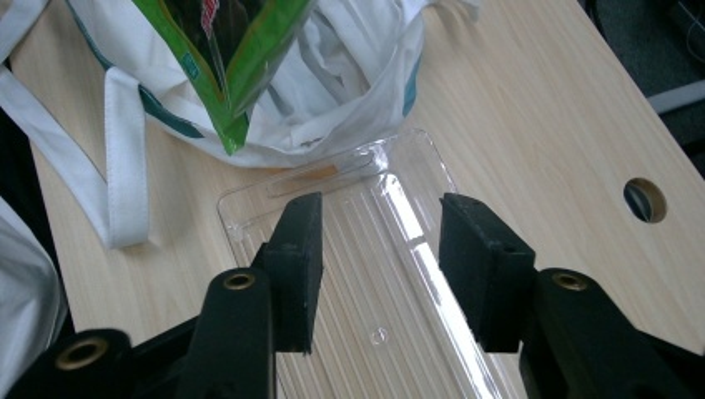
Question: camera to the bag seen at (350, 75) distance pls
I need it in m.
Answer: 0.331 m

Question: Say which is nearer to the lens: the surface at (359, 200) or the surface at (494, 293).
Answer: The surface at (494, 293)

Question: Which sits in front relative to the camera, the surface at (554, 296) or the surface at (42, 303)?
Answer: The surface at (554, 296)

Question: Tell me how far into the scene the ribbed tray seen at (399, 275) sits, measured from the camera. I need it in m.
Answer: 0.307 m

Question: In this picture, how far from the camera is the surface at (44, 19)? I need it in m.
Answer: 0.330 m

